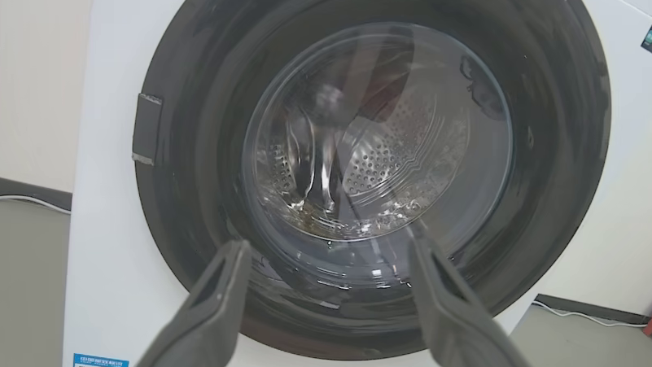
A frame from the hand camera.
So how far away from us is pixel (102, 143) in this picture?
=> 36.4 cm.
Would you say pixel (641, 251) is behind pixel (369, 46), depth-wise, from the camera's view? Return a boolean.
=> True
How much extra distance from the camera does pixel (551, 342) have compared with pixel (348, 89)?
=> 55.9 cm.
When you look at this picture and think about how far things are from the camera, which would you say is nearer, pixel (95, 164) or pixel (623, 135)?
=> Pixel (95, 164).
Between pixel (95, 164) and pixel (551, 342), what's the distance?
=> 105.6 cm.
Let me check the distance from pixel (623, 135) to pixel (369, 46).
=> 30.8 cm.
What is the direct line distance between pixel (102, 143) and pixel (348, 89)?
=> 23.8 cm.
